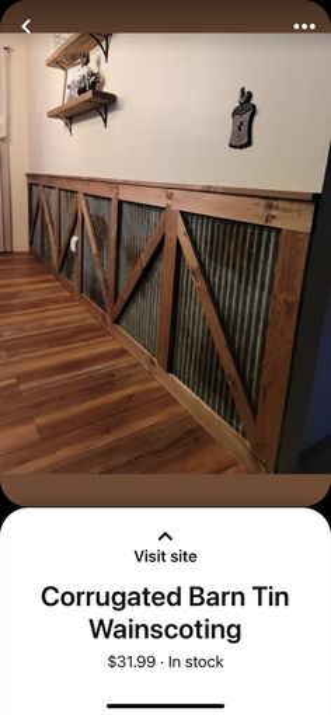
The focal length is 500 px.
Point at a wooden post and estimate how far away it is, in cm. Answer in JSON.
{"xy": [279, 339], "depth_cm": 163.6}
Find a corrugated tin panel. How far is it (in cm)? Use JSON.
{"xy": [234, 300], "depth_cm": 185.3}
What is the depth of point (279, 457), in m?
1.742
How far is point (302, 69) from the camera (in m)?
1.491
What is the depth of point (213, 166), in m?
1.940
